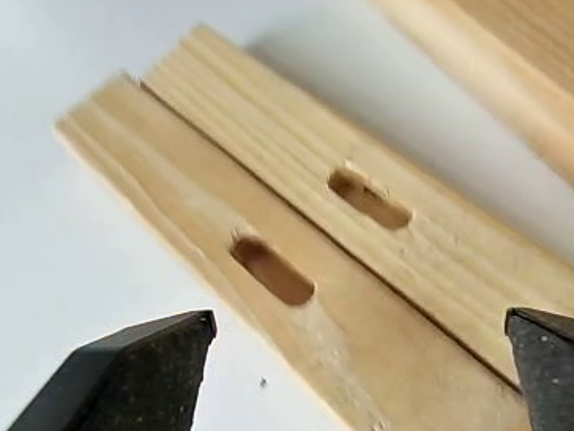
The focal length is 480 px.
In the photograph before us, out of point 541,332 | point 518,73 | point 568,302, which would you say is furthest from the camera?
point 518,73

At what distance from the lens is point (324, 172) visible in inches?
6.68

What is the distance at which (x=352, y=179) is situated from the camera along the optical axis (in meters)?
0.170

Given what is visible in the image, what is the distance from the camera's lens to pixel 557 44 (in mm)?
173

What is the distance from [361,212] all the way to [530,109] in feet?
0.248

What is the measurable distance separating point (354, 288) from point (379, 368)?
26 millimetres

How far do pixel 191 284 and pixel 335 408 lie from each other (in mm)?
70

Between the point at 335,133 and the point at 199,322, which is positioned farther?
the point at 335,133

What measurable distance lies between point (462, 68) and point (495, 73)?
18 mm

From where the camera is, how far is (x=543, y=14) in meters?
0.184

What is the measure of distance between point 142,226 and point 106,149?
1.49 inches

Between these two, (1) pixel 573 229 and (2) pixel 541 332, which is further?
(1) pixel 573 229

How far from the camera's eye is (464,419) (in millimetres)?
112

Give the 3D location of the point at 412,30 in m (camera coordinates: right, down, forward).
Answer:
(0.056, -0.081, 0.223)

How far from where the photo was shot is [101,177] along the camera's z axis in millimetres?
187

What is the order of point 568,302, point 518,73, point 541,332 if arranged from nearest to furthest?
point 541,332, point 568,302, point 518,73

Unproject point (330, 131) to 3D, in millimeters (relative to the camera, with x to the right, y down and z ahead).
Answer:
(16, -30, 179)

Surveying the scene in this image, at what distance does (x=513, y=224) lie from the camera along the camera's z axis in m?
0.159

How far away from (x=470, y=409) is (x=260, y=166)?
0.107 m

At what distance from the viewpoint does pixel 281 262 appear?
15.6 cm

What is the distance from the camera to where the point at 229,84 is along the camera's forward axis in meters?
0.202

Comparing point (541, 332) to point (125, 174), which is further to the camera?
point (125, 174)

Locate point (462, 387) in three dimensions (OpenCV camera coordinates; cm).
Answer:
(4.6, 4.5, 11.7)
